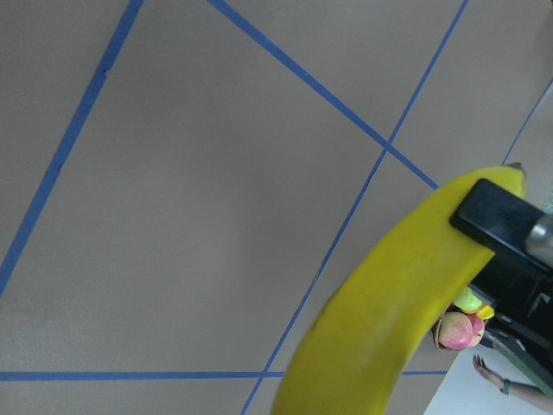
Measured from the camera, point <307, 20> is 16.8 inches away.
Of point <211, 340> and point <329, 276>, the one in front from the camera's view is point <211, 340>.
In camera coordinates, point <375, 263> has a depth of 6.1 inches.
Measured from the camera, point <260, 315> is 22.2 inches away.
